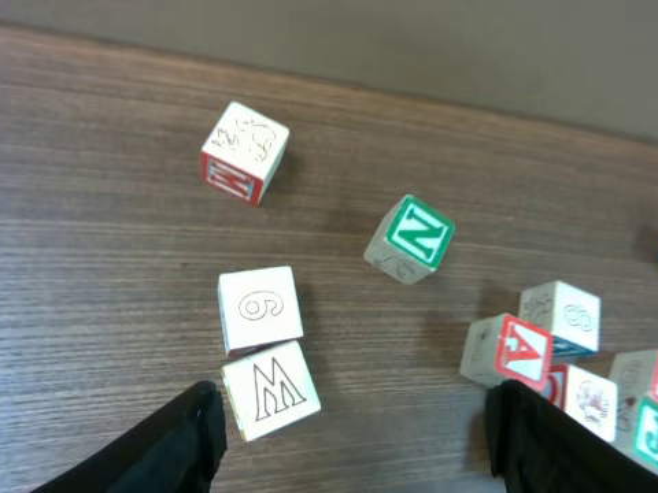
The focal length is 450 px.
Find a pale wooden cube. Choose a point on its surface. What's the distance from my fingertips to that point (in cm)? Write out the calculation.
Where the fingertips would meet: pixel (358, 405), depth ≈ 9.5 cm
Pale wooden cube: pixel (269, 382), depth ≈ 17.3 cm
Ahead = object depth - fingertip depth = 17.3 - 9.5 = 7.8 cm
Right of the fingertips ≈ -3.6 cm
Down from the fingertips ≈ 1.9 cm
Distance = sqrt(ahead^2 + right^2 + down^2) = sqrt(7.8^2 + (-3.6)^2 + 1.9^2) = 8.8 cm
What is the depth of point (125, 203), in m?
0.207
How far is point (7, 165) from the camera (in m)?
0.196
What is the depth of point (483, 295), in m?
0.253
